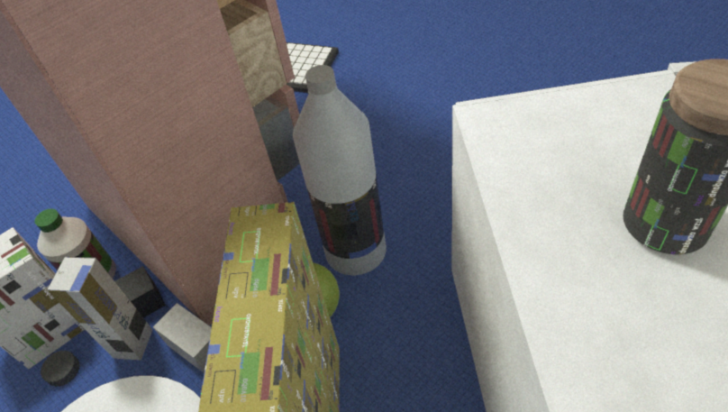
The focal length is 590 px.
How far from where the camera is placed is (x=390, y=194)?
90.4 centimetres

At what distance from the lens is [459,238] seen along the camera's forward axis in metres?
0.675

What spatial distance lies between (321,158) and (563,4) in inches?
30.74

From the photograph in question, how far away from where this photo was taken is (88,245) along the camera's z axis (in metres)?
0.801

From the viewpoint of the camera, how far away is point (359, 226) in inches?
29.08

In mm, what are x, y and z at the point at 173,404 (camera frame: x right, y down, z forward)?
(-230, 239, 710)

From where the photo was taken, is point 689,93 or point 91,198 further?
point 91,198

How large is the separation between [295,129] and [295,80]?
45.4cm

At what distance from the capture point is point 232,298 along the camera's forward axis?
1.530 ft

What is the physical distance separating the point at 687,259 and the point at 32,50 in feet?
1.727

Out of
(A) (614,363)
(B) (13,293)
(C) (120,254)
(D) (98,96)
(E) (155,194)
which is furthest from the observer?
(C) (120,254)

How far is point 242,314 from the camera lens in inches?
17.97

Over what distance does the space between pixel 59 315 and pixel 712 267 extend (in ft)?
2.419

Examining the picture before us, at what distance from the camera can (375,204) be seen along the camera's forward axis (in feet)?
2.419

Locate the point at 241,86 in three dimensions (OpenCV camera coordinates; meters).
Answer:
(-0.131, -0.127, 0.625)

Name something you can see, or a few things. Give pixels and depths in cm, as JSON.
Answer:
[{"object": "block", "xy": [141, 291], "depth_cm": 78.3}, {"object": "box", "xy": [22, 301], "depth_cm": 71.5}, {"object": "bottle", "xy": [340, 175], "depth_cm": 66.1}]

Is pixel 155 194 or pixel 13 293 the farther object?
pixel 13 293

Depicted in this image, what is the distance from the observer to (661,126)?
380mm
